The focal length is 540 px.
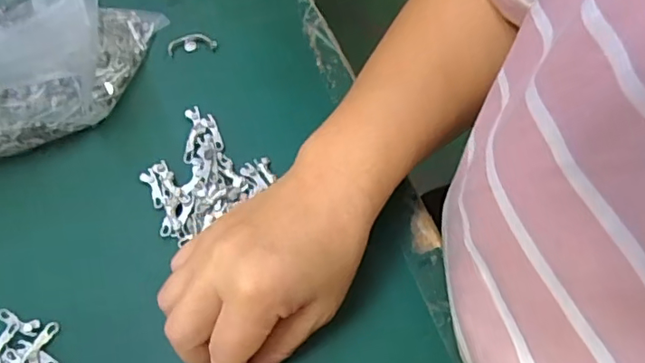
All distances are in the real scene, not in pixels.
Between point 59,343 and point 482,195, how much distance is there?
243 millimetres

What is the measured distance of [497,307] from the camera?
0.758ft

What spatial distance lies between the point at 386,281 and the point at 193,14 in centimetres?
25.0

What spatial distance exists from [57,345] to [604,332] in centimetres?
27.4

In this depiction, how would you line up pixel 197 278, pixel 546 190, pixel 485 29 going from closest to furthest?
pixel 546 190 < pixel 197 278 < pixel 485 29

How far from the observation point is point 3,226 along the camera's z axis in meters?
0.332

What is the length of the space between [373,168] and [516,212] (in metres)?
0.081

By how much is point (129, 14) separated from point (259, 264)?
257mm

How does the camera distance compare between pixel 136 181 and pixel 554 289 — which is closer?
pixel 554 289

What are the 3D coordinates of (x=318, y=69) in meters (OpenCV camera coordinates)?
(-0.003, -0.080, 0.397)

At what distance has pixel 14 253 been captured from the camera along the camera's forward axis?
32.3cm

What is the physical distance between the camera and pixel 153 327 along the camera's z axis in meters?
0.307

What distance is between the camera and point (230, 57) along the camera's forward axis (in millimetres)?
405

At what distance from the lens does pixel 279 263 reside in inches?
9.69

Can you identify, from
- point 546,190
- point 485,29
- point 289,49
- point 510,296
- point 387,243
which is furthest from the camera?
point 289,49

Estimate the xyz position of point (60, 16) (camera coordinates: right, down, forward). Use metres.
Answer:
(-0.140, -0.088, 0.288)

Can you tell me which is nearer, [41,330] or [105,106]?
[41,330]

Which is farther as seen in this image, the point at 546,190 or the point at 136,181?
the point at 136,181

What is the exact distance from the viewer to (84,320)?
0.306 meters

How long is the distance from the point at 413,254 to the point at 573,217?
0.452 ft

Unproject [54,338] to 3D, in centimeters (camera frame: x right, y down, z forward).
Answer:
(-15.4, 9.0, 29.9)

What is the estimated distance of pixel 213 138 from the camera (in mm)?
362

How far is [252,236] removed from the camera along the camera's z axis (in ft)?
0.838
